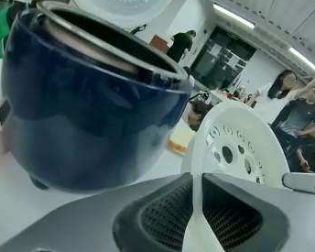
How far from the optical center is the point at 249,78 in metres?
3.75

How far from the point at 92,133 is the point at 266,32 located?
14.465ft

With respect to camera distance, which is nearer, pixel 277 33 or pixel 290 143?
pixel 290 143

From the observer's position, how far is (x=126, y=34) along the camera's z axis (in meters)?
0.27

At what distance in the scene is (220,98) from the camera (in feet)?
5.62

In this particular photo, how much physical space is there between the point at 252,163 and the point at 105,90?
221 millimetres

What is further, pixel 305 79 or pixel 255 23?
pixel 305 79

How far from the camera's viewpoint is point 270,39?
100.16 inches

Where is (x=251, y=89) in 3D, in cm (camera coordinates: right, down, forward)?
(313.0, -120.2, 383.0)

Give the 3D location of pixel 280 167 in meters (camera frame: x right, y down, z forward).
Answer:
(0.189, 0.075, 0.164)

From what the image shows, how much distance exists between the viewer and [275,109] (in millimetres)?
1205

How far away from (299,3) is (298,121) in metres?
2.04

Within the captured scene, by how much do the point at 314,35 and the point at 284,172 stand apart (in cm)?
341.5

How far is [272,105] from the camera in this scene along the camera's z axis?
47.75 inches

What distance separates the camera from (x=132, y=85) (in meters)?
0.11

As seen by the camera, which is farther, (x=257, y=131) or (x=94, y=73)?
(x=257, y=131)

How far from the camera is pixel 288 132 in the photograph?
1.56m
